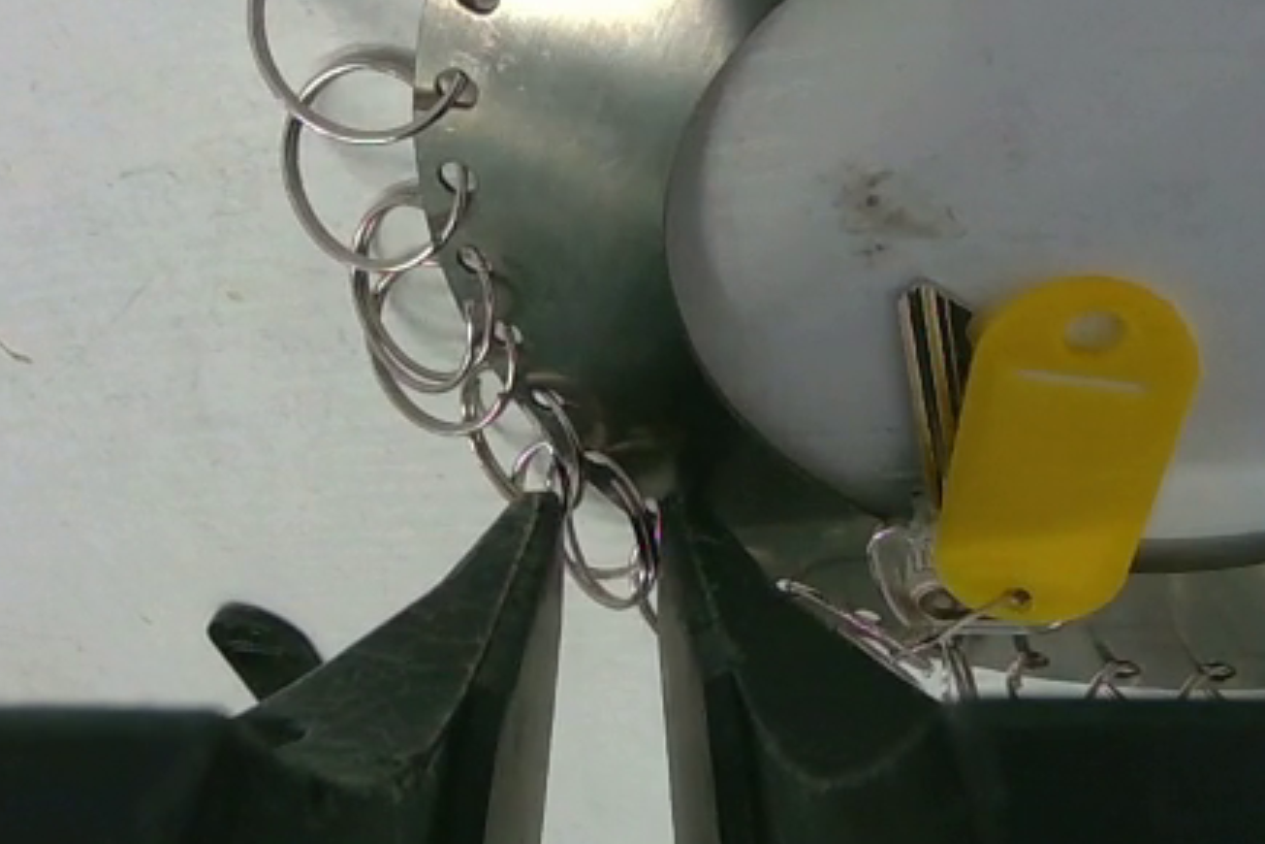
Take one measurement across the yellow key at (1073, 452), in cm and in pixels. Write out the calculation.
Physical size: about 2.2 cm
Edges: (956, 428), (1164, 471)
Size in the image = sqrt((1164 - 956)^2 + (471 - 428)^2) = 212 px
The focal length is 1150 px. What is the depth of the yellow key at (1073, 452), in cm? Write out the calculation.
Distance from the camera = focal length * physical size / size in the image = 1150 * 2.2 / 212 = 11.9 cm
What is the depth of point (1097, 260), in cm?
11.2
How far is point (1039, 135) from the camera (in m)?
0.104
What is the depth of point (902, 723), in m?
0.073
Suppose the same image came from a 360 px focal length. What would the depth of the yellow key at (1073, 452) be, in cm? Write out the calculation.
Distance from the camera = focal length * physical size / size in the image = 360 * 2.2 / 212 = 3.7 cm
